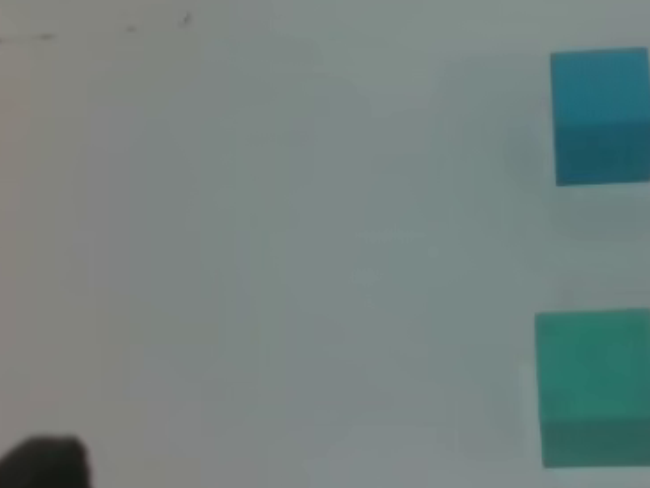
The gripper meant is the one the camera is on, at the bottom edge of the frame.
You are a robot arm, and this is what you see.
fingertips to the blue block @ column 599, row 87 - 11 inches
